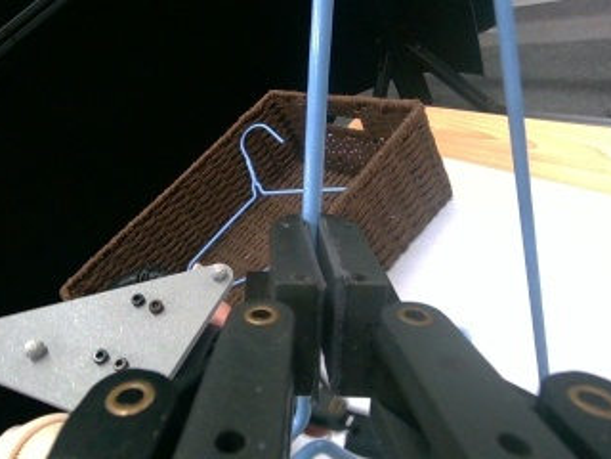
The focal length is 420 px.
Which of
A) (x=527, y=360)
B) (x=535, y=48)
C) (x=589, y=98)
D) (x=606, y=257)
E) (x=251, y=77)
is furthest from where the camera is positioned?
(x=535, y=48)

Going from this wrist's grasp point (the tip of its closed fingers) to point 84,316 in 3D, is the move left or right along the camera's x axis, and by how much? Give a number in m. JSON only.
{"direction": "left", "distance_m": 0.073}

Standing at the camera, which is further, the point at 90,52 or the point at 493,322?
the point at 90,52

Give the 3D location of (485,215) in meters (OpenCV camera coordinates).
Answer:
(0.174, -0.014, 0.418)

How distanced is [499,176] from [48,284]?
39.35 inches

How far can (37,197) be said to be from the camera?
34.96 inches

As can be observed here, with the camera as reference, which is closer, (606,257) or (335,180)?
(606,257)

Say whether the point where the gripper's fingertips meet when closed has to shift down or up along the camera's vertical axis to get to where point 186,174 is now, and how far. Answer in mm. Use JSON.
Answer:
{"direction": "up", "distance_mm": 78}

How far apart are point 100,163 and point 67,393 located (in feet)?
3.075

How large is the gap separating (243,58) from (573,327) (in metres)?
0.958

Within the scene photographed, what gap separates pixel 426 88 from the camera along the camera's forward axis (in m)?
1.494

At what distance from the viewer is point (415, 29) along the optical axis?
1.358m

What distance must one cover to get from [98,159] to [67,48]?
240 millimetres

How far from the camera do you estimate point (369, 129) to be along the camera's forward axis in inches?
18.35

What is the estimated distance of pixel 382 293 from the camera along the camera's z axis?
0.254 feet

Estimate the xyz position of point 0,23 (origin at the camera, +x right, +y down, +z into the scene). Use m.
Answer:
(-0.610, -0.412, 0.778)

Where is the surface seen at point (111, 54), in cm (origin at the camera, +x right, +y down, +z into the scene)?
(-42.4, -38.3, 87.3)

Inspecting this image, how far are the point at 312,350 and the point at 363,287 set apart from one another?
0.016 m

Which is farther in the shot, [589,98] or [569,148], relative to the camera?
[589,98]

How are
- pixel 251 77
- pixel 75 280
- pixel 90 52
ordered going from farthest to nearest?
pixel 251 77
pixel 90 52
pixel 75 280

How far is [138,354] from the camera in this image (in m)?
0.127

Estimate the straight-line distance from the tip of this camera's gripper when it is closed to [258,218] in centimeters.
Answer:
48.1

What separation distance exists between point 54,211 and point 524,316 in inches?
37.68

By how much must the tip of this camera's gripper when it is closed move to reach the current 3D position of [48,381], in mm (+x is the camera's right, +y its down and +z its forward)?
(-79, 41, 10)

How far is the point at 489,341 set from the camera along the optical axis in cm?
34.0

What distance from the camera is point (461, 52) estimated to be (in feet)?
4.426

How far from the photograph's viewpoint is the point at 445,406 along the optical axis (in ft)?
0.172
